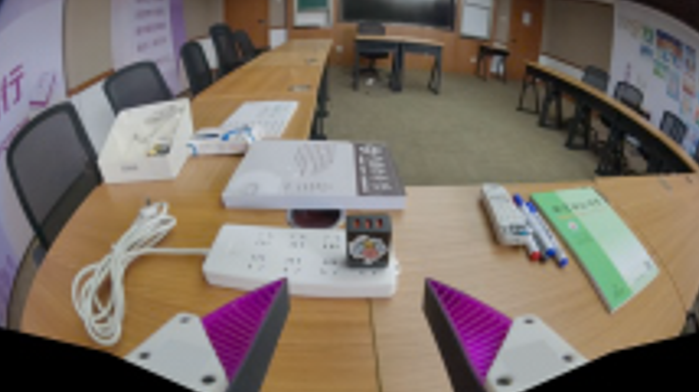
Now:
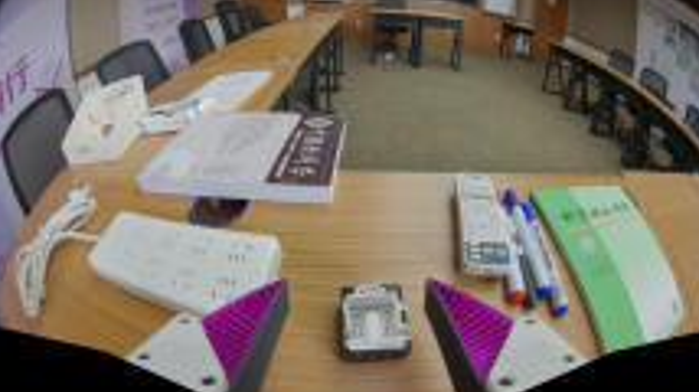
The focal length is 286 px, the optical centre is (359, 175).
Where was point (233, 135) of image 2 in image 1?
[305, 159]
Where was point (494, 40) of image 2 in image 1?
[470, 63]
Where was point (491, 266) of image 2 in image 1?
[518, 237]
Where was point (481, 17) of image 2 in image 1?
[458, 40]
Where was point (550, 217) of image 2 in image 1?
[545, 210]
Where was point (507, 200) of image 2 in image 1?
[516, 201]
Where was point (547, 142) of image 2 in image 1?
[525, 158]
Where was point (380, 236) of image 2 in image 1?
[444, 228]
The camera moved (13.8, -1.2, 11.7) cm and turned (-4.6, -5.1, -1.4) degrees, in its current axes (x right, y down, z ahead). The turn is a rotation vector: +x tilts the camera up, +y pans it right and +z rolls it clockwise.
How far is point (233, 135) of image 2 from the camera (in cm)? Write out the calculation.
Match in image 1: (305, 159)
Lens distortion: too large to triangulate
Depth ~ 39.9 cm
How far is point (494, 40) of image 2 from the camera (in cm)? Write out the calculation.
Match in image 1: (470, 63)
Lens distortion: too large to triangulate
Depth ~ 496.4 cm
